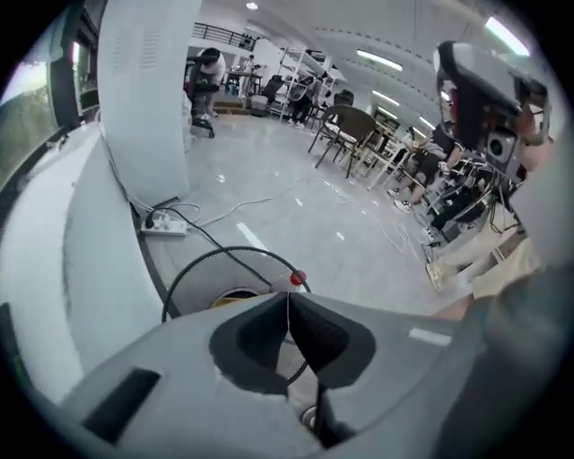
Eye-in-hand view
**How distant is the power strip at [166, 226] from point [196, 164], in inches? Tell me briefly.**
About 22 inches, straight-line.

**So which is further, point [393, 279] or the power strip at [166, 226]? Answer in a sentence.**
Point [393, 279] is further away.

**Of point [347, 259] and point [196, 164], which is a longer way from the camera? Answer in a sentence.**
Point [196, 164] is the more distant one.

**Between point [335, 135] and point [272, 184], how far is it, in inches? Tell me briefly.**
About 35 inches apart.

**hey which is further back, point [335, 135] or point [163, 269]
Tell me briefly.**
Point [335, 135], by depth.

